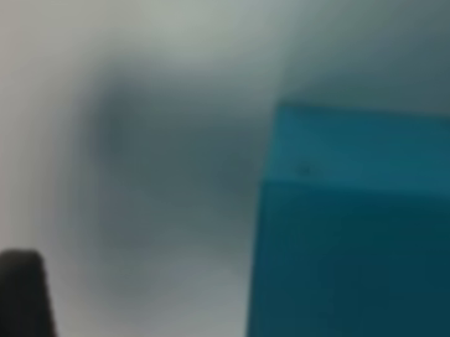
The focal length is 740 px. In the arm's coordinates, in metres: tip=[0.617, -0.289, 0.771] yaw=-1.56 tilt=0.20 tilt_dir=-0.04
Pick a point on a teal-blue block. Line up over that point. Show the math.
Teal-blue block: pixel (396, 247)
Spot straight below the gripper: (336, 283)
Offset right in the image ≈ 0.007 m
Offset up in the image ≈ 0.013 m
Image right, in the arm's axes = (cos(yaw), sin(yaw)) = (cos(-1.56), sin(-1.56)) = (0.011, -1.000)
Image up, in the arm's axes = (-sin(yaw), cos(yaw)) = (1.000, 0.011)
Move = offset right * image right + offset up * image up = 0.007 * (0.011, -1.000) + 0.013 * (1.000, 0.011) = (0.013, -0.007) m
New position = tip + move = (0.617, -0.289) + (0.013, -0.007) = (0.630, -0.296) m
Length of the move = sqrt(0.013^2 + (-0.007)^2) = 0.015 m
Lined up to begin with (within 0.02 m)? 0.015 < 0.02, so yes
